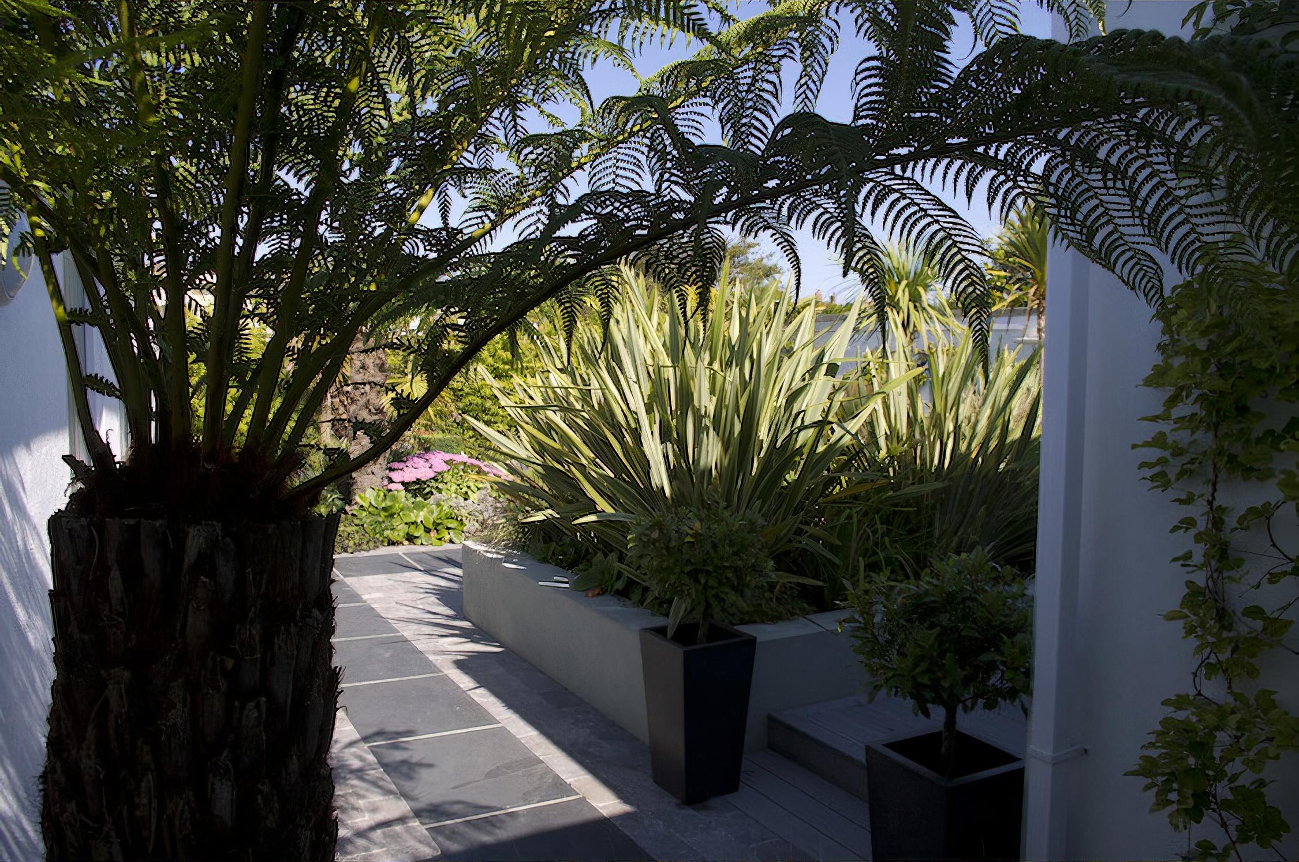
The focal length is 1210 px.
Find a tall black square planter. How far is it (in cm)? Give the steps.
Pixel: (697, 708)
Opposite edges: (697, 626), (697, 801)
Span in the image = 801 - 626 = 175 px
Real span ≈ 62.4 cm
Depth = focal length × real span / span in the image = 1210 × 62.4 / 175 = 431.5 cm
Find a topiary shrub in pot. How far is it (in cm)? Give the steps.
Pixel: (699, 644)
Opposite edges: (694, 802), (699, 509)
Span in the image = √((699 - 694)² + (802 - 509)²) = 293 px
Real span ≈ 104.3 cm
Depth = focal length × real span / span in the image = 1210 × 104.3 / 293 = 430.7 cm
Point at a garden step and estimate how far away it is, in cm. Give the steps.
Pixel: (869, 723)
Opposite edges: (768, 741), (1025, 723)
Span in the image = √((1025 - 768)² + (741 - 723)²) = 258 px
Real span ≈ 98.2 cm
Depth = focal length × real span / span in the image = 1210 × 98.2 / 258 = 460.6 cm
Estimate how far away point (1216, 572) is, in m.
3.07
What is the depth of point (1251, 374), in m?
3.01
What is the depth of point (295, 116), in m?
2.58
